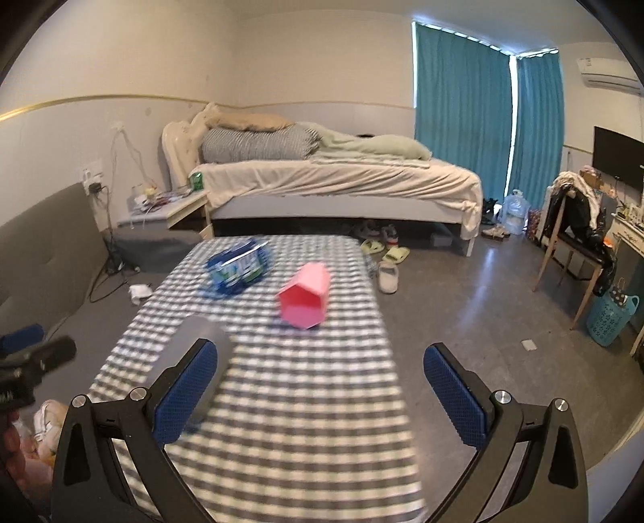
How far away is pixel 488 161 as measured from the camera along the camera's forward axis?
2573 mm

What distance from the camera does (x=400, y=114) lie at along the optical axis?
7.975 feet

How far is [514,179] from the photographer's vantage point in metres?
2.533

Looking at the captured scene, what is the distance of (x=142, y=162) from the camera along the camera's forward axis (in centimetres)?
111.3

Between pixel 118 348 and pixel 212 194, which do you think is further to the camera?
pixel 212 194

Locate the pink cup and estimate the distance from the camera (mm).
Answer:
[304,297], 307 mm

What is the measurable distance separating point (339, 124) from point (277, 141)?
1.416 metres

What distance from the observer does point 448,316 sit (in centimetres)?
108.2

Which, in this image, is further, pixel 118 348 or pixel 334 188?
pixel 334 188

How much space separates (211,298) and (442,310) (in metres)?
1.082

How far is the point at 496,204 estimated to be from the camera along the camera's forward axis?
8.967ft

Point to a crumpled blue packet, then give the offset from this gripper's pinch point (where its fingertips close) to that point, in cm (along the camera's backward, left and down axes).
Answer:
(238, 270), offset (-24.7, 13.3, -3.5)

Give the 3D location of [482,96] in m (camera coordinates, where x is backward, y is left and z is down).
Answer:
(-2.140, -2.108, -2.282)

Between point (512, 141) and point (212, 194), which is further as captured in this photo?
point (512, 141)

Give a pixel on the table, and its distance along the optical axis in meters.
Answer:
(281, 402), 0.230 meters

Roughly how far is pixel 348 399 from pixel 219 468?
151mm

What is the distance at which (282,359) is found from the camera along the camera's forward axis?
11.10 inches

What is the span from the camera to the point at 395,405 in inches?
8.77

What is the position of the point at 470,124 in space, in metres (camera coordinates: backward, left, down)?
(-2.375, -1.913, -1.877)

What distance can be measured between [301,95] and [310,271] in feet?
9.467
